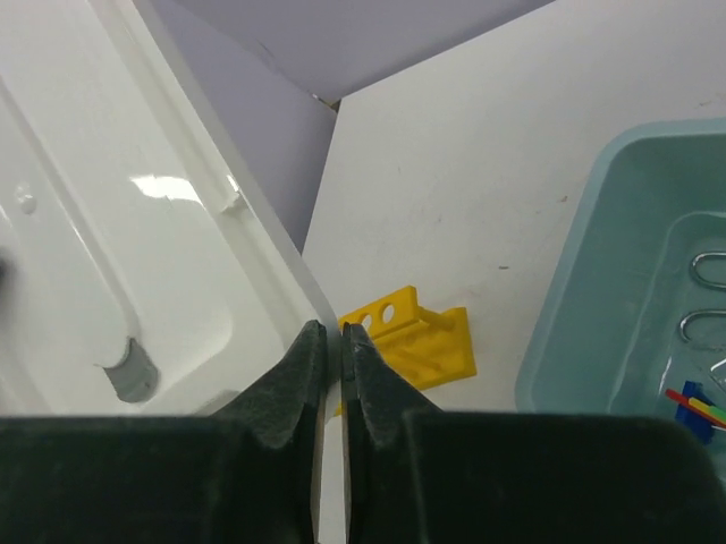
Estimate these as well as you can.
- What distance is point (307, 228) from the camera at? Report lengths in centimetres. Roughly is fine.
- 92 centimetres
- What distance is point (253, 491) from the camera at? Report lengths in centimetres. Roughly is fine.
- 4 centimetres
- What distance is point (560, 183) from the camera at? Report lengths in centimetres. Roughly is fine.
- 52 centimetres
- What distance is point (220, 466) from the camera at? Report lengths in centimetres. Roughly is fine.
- 3 centimetres
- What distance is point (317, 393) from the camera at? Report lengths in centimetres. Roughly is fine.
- 9 centimetres
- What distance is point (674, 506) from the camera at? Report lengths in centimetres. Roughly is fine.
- 3 centimetres
